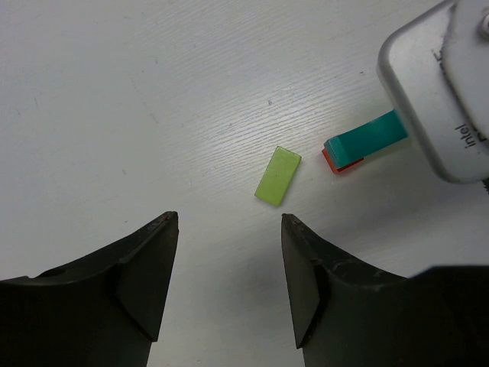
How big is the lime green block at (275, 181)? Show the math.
True size ≈ 4.9 cm
Edge pixels: (266, 201), (289, 152)
Size in the image = √((289 − 266)² + (201 − 152)²) = 54 px
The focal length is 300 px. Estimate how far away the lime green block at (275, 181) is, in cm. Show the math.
Distance = focal length × true size ÷ size in the image = 300 × 4.9 ÷ 54 = 27.2 cm
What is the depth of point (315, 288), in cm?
7.8
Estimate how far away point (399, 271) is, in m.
0.276
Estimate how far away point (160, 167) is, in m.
0.310
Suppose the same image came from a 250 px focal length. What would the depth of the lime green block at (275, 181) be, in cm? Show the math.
Distance = focal length × true size ÷ size in the image = 250 × 4.9 ÷ 54 = 22.7 cm
